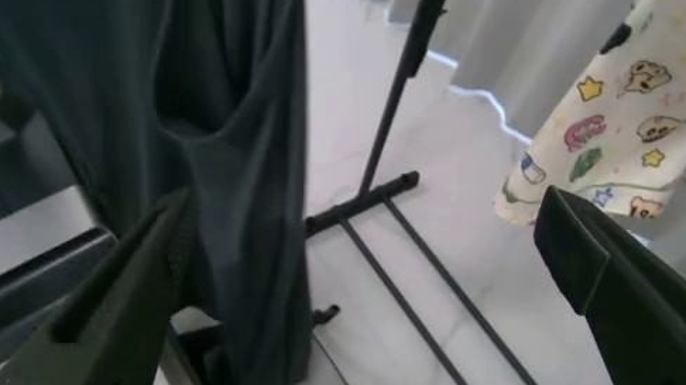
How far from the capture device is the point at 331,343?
3.334ft

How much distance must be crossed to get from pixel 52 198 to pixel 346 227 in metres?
0.841

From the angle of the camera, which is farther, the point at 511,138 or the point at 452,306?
the point at 511,138

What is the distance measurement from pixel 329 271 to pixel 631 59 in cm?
81.1

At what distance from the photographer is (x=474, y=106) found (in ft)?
5.035

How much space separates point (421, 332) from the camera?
105.3 cm

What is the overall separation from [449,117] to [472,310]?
0.658 metres

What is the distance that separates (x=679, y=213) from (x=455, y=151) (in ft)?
1.980

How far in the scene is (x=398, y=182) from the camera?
1.267 metres

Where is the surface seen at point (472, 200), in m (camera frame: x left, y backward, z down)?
(-0.371, -1.309, 0.025)

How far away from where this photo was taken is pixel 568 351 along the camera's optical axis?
1087 mm

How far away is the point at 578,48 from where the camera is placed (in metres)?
1.231

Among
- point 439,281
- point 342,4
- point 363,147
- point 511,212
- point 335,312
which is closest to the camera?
point 511,212

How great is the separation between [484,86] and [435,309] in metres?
0.822

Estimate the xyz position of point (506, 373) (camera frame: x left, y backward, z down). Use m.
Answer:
(-0.376, -1.026, 0.416)

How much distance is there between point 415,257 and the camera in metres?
1.171

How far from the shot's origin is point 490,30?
1418mm

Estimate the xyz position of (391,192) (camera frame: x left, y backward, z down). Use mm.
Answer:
(-135, -1262, 1)

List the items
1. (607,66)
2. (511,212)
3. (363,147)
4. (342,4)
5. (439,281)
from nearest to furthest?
(607,66), (511,212), (439,281), (363,147), (342,4)

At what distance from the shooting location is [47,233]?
371 mm

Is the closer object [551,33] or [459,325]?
[459,325]

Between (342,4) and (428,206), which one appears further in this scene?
(342,4)

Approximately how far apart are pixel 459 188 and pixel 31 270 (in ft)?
3.735
